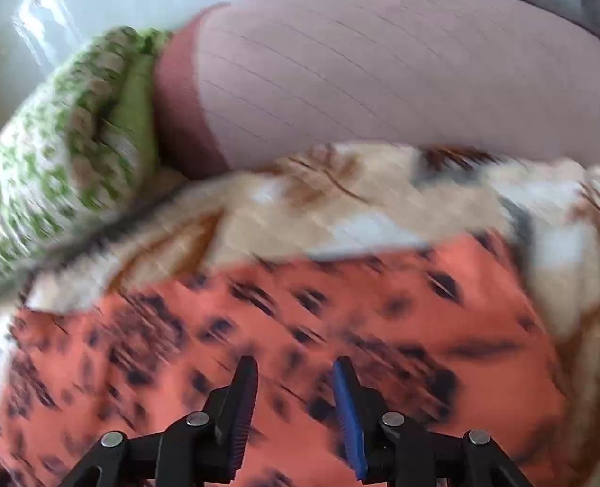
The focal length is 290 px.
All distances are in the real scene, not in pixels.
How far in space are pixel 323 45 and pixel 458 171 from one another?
0.187 meters

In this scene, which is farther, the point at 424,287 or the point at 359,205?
the point at 359,205

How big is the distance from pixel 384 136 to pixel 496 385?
10.07 inches

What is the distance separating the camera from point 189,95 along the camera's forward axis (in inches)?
11.72

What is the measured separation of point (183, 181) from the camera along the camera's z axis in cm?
35.4

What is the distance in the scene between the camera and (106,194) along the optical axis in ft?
0.839

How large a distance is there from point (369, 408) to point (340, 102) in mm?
282

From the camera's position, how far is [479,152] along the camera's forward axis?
10.59 inches

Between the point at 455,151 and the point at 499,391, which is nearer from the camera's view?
the point at 499,391

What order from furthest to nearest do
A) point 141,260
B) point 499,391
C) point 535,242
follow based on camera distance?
point 141,260 > point 535,242 > point 499,391

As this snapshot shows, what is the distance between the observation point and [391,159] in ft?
0.905

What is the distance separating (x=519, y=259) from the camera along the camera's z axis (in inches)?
7.03

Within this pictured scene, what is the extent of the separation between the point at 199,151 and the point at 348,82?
192 millimetres

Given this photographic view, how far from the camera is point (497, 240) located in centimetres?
17.3

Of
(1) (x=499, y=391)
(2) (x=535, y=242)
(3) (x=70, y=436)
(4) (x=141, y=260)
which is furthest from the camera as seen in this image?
(4) (x=141, y=260)

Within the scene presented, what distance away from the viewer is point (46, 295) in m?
0.264

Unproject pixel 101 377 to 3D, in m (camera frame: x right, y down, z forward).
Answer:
(-0.152, 0.097, 0.166)

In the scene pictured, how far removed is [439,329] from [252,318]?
0.372 ft

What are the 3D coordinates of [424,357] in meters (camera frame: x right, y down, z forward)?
(0.066, 0.058, 0.134)

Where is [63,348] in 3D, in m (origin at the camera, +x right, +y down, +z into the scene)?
(-0.218, 0.087, 0.187)

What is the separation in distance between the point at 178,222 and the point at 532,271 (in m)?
0.331

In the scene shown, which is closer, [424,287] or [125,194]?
[424,287]

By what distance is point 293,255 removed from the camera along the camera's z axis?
0.228 m
